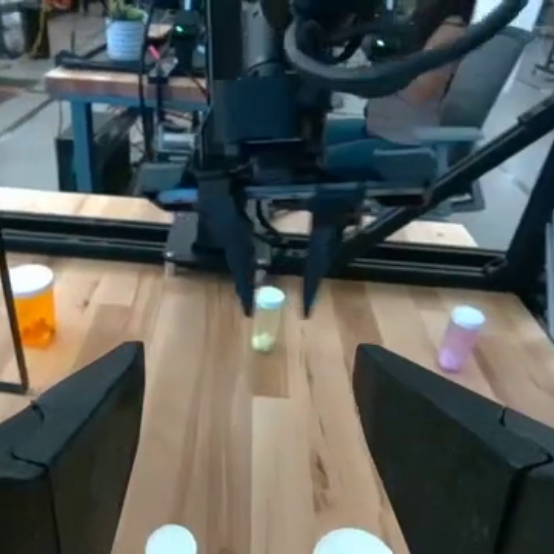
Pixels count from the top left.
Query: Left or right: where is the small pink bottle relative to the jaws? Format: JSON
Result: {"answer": "right"}
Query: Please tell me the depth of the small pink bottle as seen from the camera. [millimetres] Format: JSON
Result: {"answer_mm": 435}
